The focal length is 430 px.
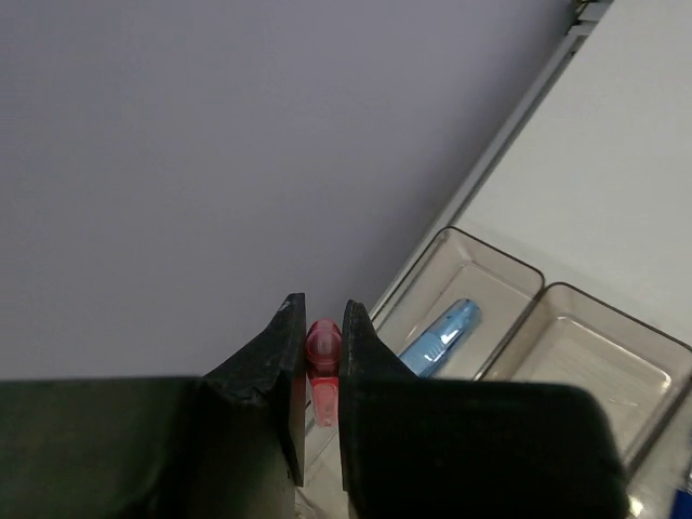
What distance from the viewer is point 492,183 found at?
1.178ft

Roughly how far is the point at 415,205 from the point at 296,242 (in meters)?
0.130

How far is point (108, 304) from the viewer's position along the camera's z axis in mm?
233

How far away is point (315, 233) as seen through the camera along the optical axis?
0.317m

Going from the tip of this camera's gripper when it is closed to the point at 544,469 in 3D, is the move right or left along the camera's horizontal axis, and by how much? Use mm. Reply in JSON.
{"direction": "right", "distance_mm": 20}

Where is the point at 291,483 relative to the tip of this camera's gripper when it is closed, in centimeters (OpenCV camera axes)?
(-0.6, 3.2, -5.7)

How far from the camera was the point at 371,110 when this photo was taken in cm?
30.5

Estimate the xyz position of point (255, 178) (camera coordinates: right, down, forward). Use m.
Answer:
(-0.056, -0.052, 0.264)

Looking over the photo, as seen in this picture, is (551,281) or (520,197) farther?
(520,197)

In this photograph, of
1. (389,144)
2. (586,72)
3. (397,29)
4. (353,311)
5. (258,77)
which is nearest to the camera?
(353,311)

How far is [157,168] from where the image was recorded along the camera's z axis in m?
0.220

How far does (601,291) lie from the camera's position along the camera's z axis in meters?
0.286

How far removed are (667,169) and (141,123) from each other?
1.125 feet

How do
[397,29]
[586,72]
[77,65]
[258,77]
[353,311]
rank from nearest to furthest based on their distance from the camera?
[353,311] → [77,65] → [258,77] → [397,29] → [586,72]

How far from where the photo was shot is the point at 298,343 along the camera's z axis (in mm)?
104

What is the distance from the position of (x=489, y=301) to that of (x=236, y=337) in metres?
0.186

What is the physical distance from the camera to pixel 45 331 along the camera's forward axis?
0.708 feet

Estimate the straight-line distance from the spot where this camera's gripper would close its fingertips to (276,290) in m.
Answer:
0.171

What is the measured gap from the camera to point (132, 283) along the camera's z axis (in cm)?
23.7

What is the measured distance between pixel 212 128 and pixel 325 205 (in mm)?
105

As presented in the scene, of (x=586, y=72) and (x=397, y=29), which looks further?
(x=586, y=72)

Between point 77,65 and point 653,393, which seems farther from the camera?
point 653,393

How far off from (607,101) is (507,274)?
177 millimetres

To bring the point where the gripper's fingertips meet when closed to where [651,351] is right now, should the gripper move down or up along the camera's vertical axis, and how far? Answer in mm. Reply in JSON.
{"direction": "down", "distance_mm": 33}

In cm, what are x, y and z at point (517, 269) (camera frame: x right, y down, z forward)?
(11.5, 0.4, 28.4)

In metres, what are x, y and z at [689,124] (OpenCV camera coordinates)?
(0.250, -0.101, 0.306)

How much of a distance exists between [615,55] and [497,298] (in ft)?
0.789
